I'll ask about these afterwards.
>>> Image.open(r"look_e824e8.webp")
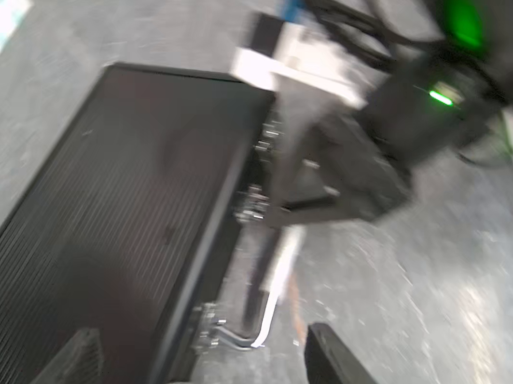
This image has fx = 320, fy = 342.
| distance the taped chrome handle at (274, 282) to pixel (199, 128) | 139 mm |
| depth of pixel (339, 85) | 223 mm |
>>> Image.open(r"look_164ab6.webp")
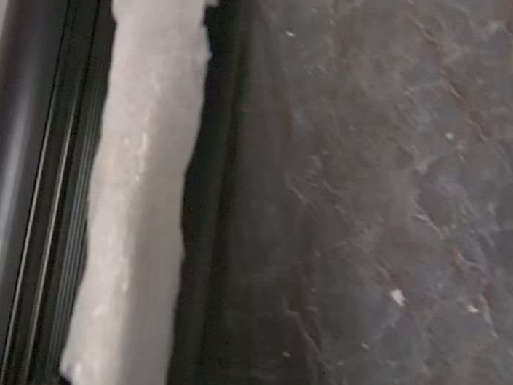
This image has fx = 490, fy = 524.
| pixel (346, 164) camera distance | 212 mm |
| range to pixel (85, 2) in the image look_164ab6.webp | 110 mm |
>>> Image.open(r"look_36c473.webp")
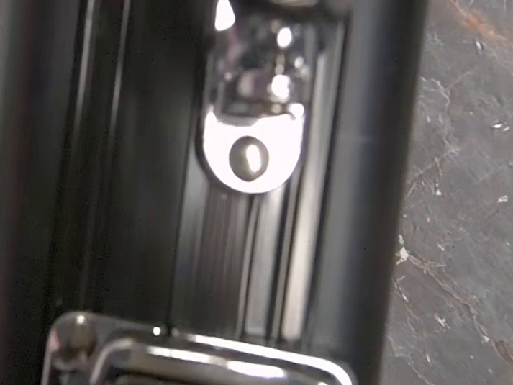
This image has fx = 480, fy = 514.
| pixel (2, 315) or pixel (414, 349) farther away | pixel (414, 349) |
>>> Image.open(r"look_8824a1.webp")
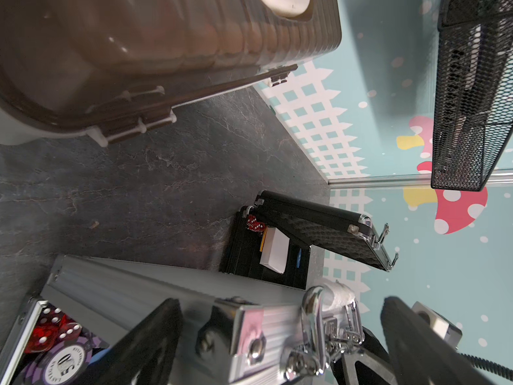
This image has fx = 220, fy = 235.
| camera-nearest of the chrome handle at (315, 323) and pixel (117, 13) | pixel (117, 13) |
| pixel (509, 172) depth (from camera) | 576 mm |
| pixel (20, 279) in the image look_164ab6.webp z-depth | 103 mm |
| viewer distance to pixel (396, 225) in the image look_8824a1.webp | 736 mm |
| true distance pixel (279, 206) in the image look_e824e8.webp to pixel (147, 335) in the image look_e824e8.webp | 125 mm |
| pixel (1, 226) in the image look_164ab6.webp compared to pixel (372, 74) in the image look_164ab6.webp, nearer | pixel (1, 226) in the image look_164ab6.webp |
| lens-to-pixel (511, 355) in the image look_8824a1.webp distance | 485 mm |
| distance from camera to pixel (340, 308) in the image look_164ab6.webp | 206 mm |
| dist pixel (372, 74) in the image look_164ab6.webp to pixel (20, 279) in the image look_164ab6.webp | 158 mm |
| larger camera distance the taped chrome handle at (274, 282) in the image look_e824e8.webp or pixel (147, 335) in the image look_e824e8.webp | the taped chrome handle at (274, 282) in the image look_e824e8.webp |
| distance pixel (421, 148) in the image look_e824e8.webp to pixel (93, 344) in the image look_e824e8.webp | 177 mm |
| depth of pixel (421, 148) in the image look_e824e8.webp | 190 mm |
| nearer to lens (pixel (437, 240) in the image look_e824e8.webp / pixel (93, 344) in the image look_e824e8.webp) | pixel (93, 344) in the image look_e824e8.webp |
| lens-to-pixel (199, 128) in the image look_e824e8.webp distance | 279 mm |
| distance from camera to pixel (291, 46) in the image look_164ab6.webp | 231 mm |
